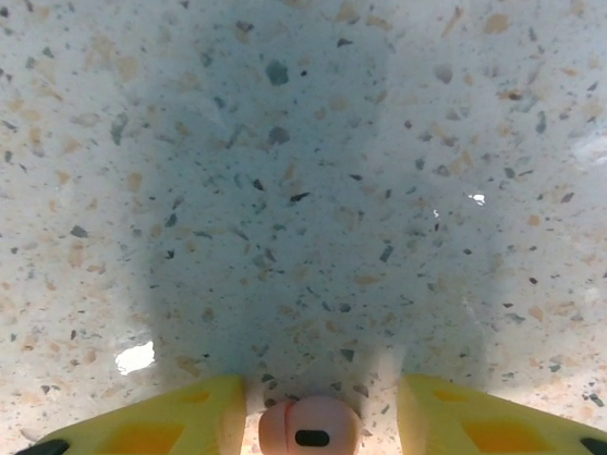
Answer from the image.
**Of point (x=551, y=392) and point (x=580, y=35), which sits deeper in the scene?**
Farther: point (x=551, y=392)

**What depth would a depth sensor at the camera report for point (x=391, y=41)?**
Roughly 0.070m.

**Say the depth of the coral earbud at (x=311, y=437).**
Around 0.083m.

